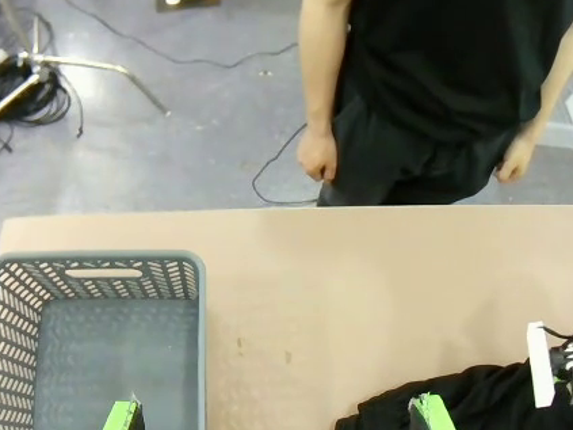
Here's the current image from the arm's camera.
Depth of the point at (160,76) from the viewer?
The distance between the lens and the point at (160,76) is 180.4 centimeters.

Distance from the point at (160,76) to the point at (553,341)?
The distance from the point at (553,341) to the point at (160,76) is 164.6 centimeters.

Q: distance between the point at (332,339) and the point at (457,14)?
The segment joining the point at (332,339) and the point at (457,14) has a length of 42.7 centimeters.

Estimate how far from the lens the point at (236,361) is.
The point at (236,361) sits 53.3 centimeters from the camera.

